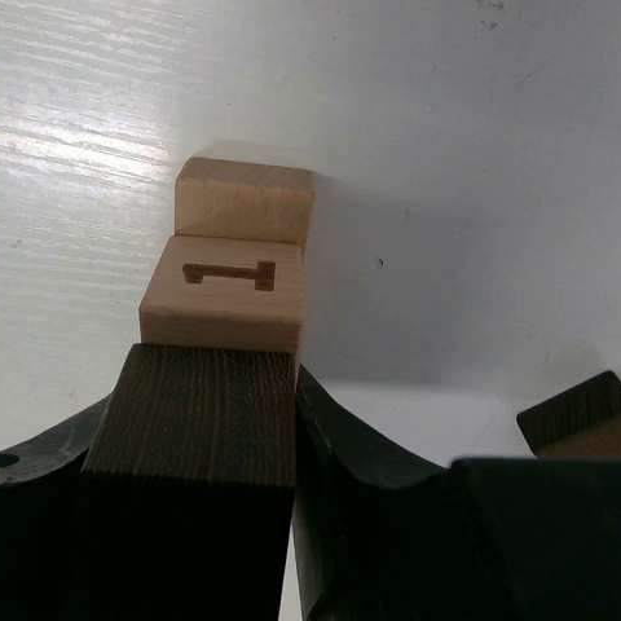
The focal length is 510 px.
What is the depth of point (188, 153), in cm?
11.9
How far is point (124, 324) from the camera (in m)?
0.15
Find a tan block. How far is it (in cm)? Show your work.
Pixel: (227, 199)
Endpoints: (176, 195), (311, 207)
Size in the image = √((311 − 176)² + (207 − 195)²) = 136 px
Actual size ≈ 2.9 cm
Depth = focal length × actual size / size in the image = 510 × 2.9 / 136 = 10.9 cm
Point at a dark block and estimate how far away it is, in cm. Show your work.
Pixel: (189, 468)
Endpoints: (83, 482), (292, 484)
Size in the image = √((292 − 83)² + (484 − 482)²) = 209 px
Actual size ≈ 2.9 cm
Depth = focal length × actual size / size in the image = 510 × 2.9 / 209 = 7.1 cm
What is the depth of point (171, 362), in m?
0.09
